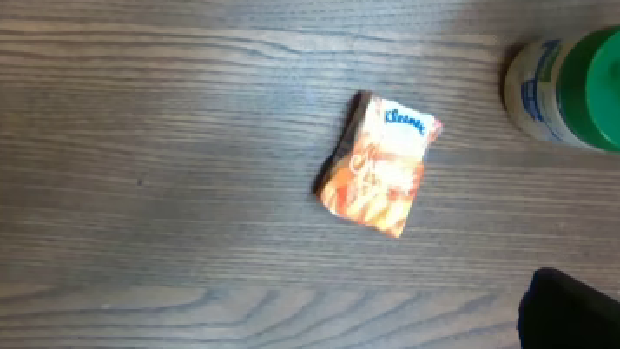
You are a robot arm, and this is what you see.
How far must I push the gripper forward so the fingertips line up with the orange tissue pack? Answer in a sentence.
The approach-axis offset between the TCP and the orange tissue pack is 20.2 cm.

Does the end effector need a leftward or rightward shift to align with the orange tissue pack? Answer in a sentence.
To line up with the orange tissue pack, the gripper must shift right.

